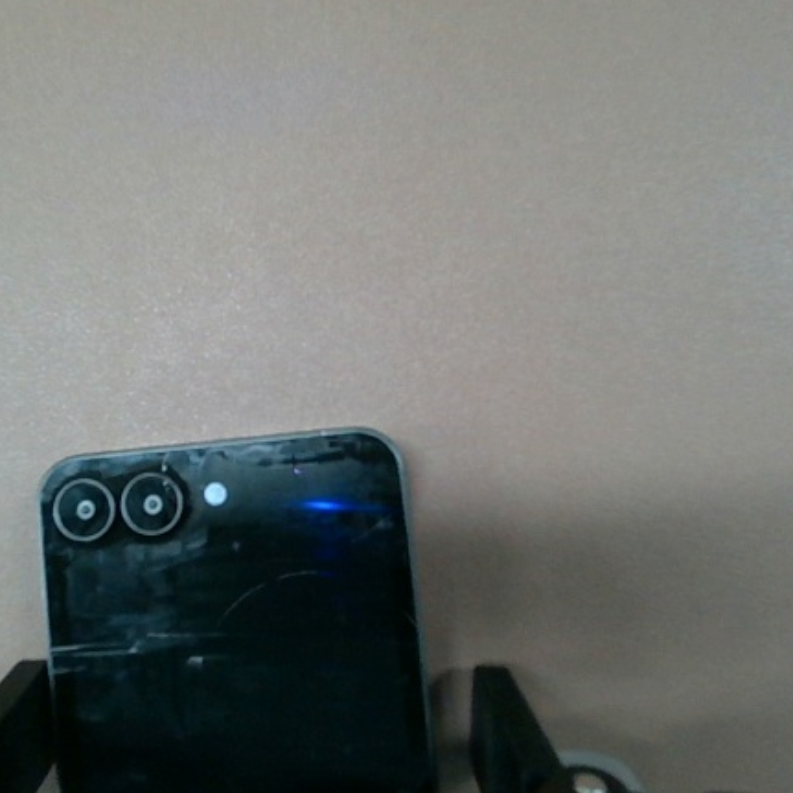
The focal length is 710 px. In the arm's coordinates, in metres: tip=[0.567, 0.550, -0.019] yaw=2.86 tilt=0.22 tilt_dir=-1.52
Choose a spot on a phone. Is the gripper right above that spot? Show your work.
Phone: at (236, 655)
Where the gripper would land: (270, 683)
Offset right in the picture ≈ -0.003 m
Offset up in the picture ≈ 0.013 m
Picture right, in the arm's axes = (cos(yaw), sin(yaw)) = (cos(2.86), sin(2.86)) = (-0.961, 0.278)
Picture up, in the arm's axes = (-sin(yaw), cos(yaw)) = (-0.278, -0.961)
Move = offset right × picture right + offset up × picture up = -0.003 × (-0.961, 0.278) + 0.013 × (-0.278, -0.961) = (-0.001, -0.013) m
Goal = tip + move = (0.567, 0.550) + (-0.001, -0.013) = (0.566, 0.537) m
Distance to move = √((-0.001)² + (-0.013)²) = 0.013 m
Lined up (within 0.02 m)? 0.013 < 0.02, so yes
